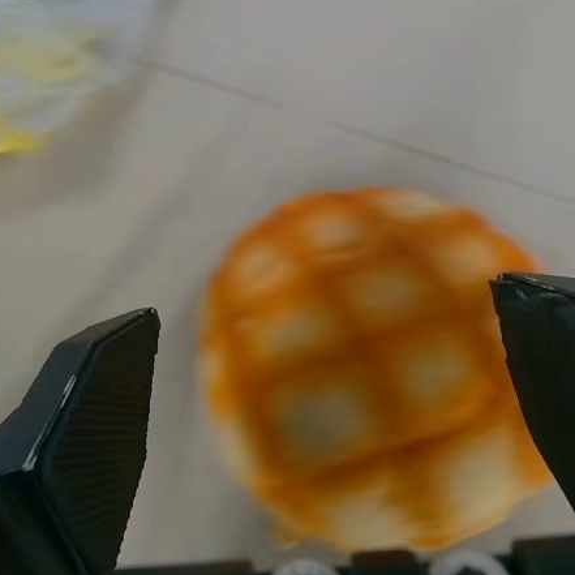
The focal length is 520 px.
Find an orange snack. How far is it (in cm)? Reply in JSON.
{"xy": [365, 413], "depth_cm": 9.5}
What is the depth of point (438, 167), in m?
0.151
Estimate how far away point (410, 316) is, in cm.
10.2
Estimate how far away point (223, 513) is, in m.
0.109
